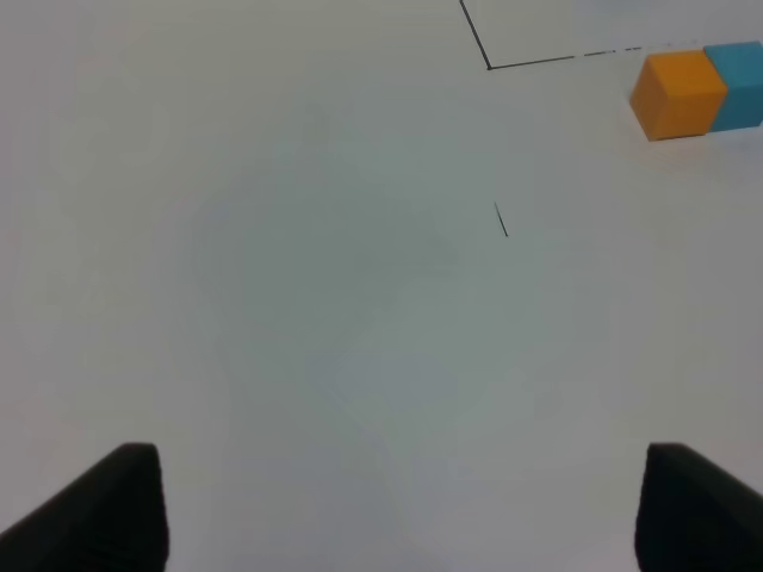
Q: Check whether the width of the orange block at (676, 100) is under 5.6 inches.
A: yes
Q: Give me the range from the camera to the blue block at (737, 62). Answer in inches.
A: 17.8
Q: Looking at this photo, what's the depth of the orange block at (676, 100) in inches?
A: 17.7
